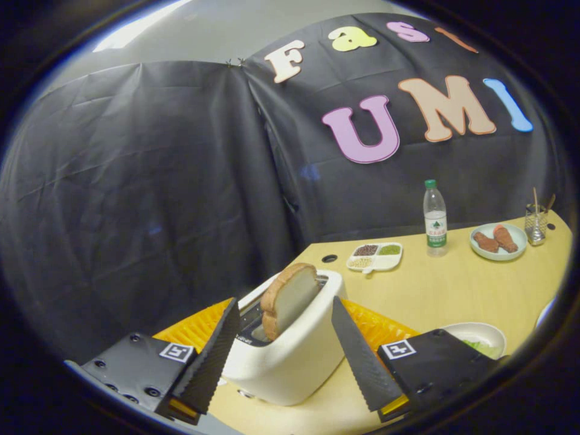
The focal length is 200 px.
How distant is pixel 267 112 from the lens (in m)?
0.945

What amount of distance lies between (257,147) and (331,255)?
0.664 m

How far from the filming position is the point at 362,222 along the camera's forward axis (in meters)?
0.885

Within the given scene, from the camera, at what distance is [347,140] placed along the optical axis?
81.0 centimetres

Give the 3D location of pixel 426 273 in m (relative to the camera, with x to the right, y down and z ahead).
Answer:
(0.343, 0.157, 0.393)

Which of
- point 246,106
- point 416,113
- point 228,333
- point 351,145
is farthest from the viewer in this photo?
point 246,106

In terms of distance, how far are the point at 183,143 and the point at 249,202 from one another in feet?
1.353

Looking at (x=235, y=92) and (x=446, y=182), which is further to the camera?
(x=235, y=92)

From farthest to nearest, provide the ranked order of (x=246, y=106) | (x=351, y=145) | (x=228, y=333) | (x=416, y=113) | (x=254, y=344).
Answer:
(x=246, y=106)
(x=351, y=145)
(x=416, y=113)
(x=254, y=344)
(x=228, y=333)

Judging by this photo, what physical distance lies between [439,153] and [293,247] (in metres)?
0.839

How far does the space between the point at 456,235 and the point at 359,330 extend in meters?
0.676

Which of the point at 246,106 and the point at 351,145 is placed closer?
the point at 351,145

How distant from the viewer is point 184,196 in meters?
0.640

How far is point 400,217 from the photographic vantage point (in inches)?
30.57

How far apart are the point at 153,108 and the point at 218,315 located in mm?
887

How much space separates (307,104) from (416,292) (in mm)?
1000

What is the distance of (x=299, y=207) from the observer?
0.993 m

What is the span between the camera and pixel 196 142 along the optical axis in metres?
0.690

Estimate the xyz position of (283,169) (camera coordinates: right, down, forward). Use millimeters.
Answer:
(-35, -283, 991)

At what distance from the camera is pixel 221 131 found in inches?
30.85

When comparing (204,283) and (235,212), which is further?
(235,212)

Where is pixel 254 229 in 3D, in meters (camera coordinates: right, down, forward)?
(-0.156, 0.062, 0.866)

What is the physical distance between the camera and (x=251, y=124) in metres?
0.899
